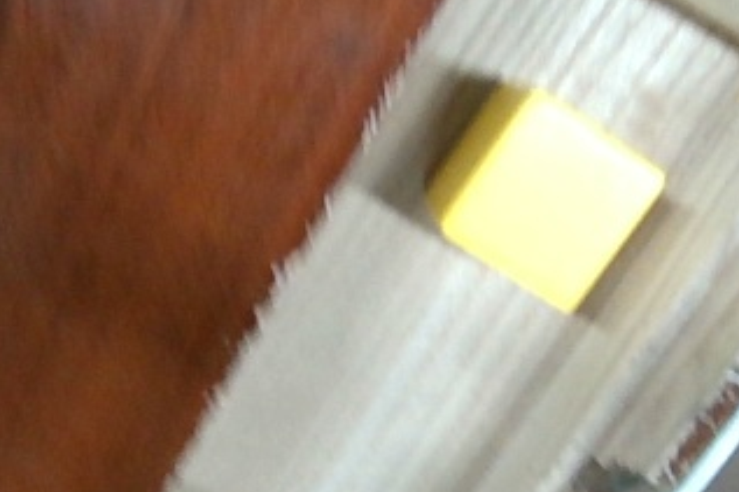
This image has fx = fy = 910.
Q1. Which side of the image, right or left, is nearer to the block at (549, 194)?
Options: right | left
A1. right

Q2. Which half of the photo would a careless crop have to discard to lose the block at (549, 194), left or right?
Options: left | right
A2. right

